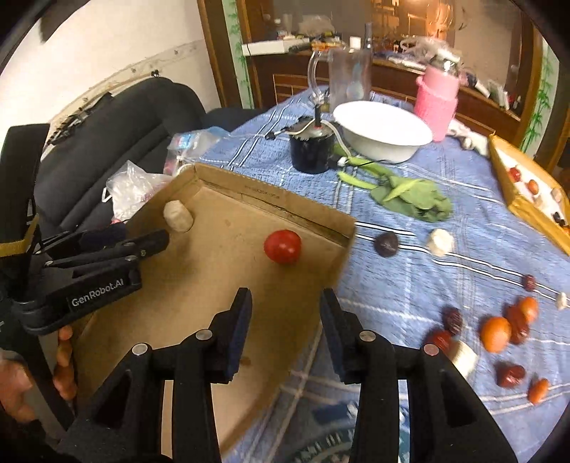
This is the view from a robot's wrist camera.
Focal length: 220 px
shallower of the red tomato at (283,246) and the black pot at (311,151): the red tomato
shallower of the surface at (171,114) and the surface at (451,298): the surface at (451,298)
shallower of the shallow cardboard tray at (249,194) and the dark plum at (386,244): the dark plum
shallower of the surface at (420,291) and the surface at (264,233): the surface at (420,291)
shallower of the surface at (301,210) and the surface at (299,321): the surface at (299,321)
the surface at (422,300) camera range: 163 mm
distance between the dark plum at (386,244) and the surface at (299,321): 103 mm
